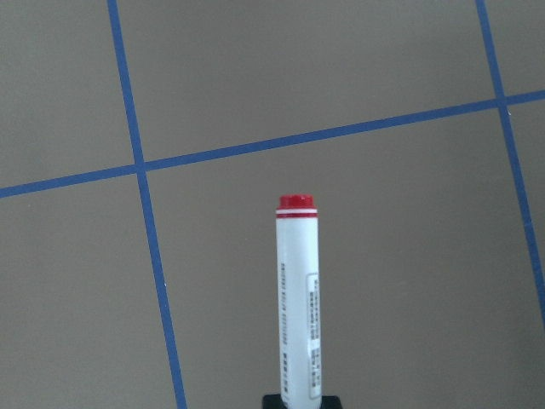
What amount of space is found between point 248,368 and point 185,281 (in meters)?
0.12

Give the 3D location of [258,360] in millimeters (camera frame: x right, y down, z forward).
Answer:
(-15, 165, 423)

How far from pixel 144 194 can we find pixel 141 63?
14.4 centimetres

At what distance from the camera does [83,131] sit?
0.43 m

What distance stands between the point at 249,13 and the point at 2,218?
349mm

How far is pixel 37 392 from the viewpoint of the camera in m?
0.42

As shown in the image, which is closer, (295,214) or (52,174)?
(295,214)

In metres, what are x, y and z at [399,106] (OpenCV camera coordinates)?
(0.140, -0.109, 0.435)

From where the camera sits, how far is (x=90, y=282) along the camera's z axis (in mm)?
424

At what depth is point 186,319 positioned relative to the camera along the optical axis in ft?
1.39

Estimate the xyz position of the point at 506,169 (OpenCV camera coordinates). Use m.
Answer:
(0.257, -0.040, 0.433)

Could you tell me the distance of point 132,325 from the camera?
423 mm

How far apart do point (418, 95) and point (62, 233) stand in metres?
0.41

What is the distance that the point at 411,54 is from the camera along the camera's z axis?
437 mm

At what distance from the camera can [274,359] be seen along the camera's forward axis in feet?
1.39

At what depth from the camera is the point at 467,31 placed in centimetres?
43.8

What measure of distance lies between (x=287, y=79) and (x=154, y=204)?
199mm

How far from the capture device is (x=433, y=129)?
434 millimetres

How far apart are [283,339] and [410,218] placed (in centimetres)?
32.6

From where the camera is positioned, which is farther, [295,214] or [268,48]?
[268,48]

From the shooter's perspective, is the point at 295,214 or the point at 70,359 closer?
the point at 295,214
